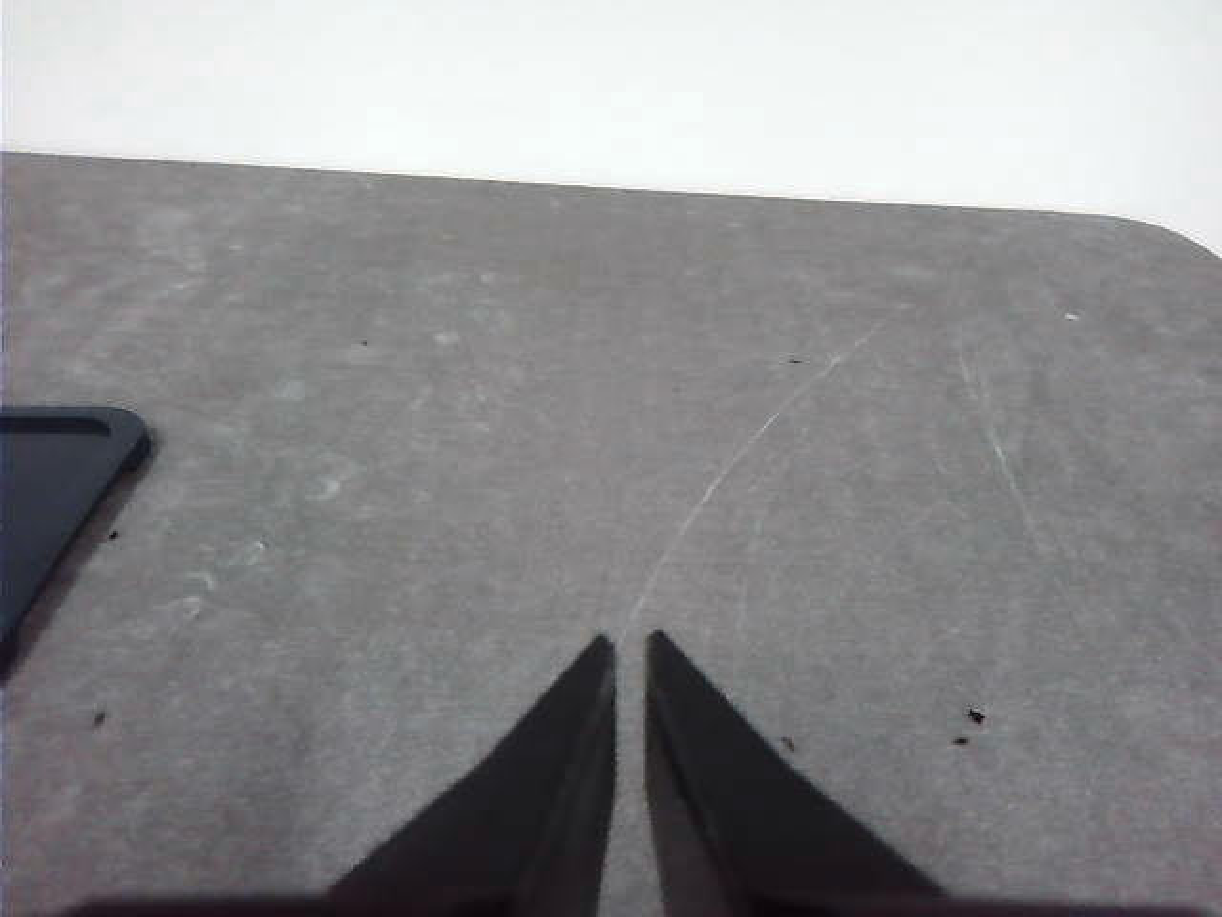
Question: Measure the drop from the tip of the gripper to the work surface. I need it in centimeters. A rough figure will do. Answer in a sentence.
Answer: The fingertips are 12cm off the work surface.

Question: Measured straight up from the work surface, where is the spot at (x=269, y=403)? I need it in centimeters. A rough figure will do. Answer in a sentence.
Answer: The spot at (x=269, y=403) is 0cm above the work surface.

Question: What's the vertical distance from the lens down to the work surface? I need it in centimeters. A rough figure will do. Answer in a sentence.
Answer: The lens's height over the work surface is 21cm.

